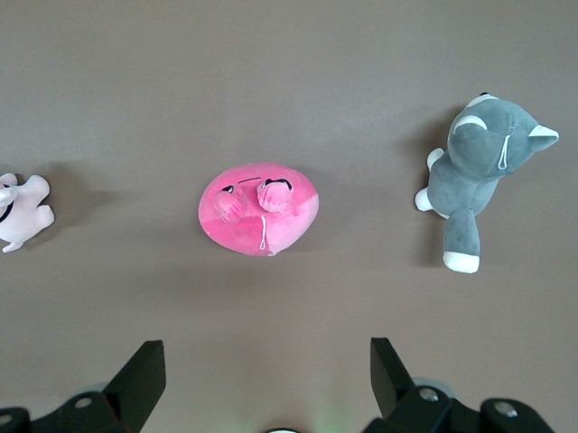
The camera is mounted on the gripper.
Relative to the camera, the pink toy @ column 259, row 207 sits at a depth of 48.4 cm.
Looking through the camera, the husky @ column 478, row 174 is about 50.7 cm away.
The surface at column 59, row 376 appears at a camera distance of 69.6 cm.
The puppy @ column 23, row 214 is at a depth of 58.6 cm.
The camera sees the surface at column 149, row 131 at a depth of 61.9 cm.
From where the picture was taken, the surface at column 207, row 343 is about 68.0 cm away.
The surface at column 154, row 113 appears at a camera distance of 61.4 cm.
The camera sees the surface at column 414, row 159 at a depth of 61.9 cm.
